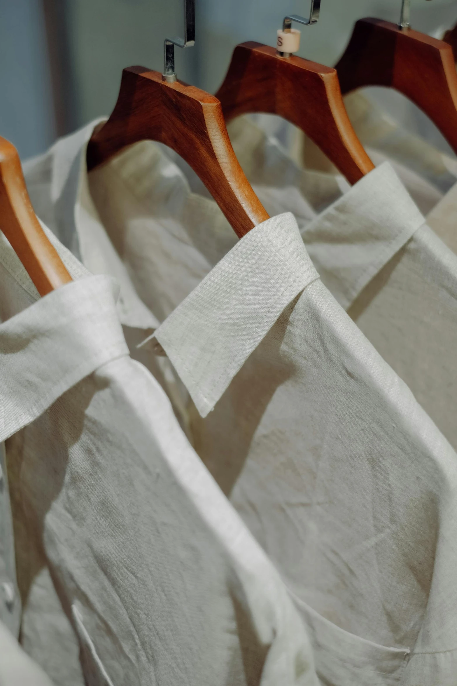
Question: depth from camera for the shirt collar located at (87, 221)
(A) 1882 mm
(B) 1133 mm
(C) 682 mm
Answer: C

Question: Estimate how far from the lens the dark wood hanger located at (183, 135) is.
(A) 604 mm
(B) 137 mm
(C) 287 mm
Answer: A

Question: Need depth of point (111, 507) from the camera.
(A) 945 mm
(B) 306 mm
(C) 538 mm
(D) 174 mm
Answer: C

